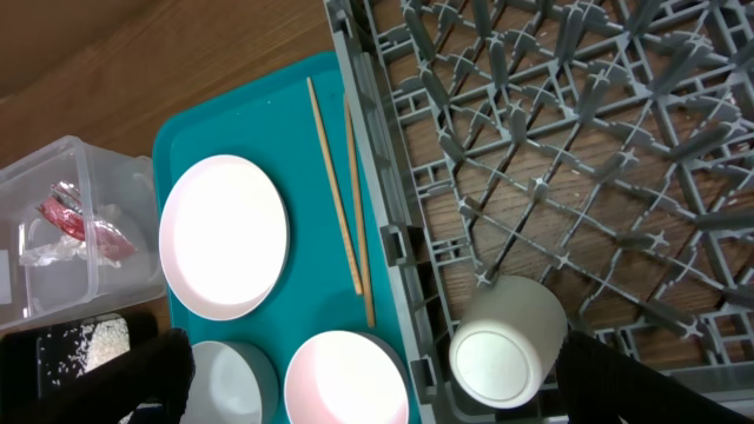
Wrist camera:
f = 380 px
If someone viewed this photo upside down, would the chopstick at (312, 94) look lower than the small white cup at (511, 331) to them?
yes
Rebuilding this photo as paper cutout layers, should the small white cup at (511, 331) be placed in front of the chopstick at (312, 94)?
yes
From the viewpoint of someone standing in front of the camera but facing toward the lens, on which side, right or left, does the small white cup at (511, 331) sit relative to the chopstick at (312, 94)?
left
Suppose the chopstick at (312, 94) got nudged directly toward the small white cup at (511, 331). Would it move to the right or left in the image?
right
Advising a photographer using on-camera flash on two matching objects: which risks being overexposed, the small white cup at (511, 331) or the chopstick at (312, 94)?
the small white cup
